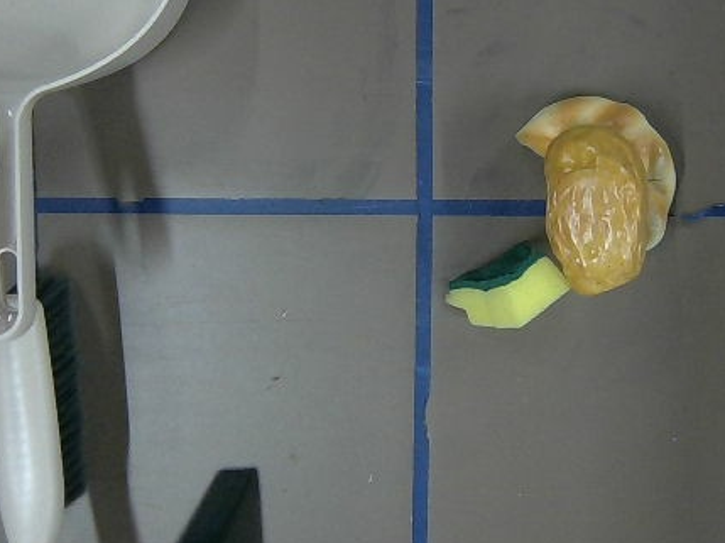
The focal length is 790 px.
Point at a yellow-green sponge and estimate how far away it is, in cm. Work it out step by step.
Position in the image: (509, 291)
Endpoints: (491, 263), (523, 324)
Size in pixels = √((523 − 491)² + (324 − 263)²) = 69 px
True size ≈ 4.3 cm
Distance from the camera = focal length × true size ÷ size in pixels = 790 × 4.3 ÷ 69 = 49.2 cm
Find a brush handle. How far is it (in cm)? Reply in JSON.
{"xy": [17, 376], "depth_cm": 43.3}
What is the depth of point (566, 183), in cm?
42.2
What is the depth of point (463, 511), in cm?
50.6
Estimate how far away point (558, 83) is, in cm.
47.8
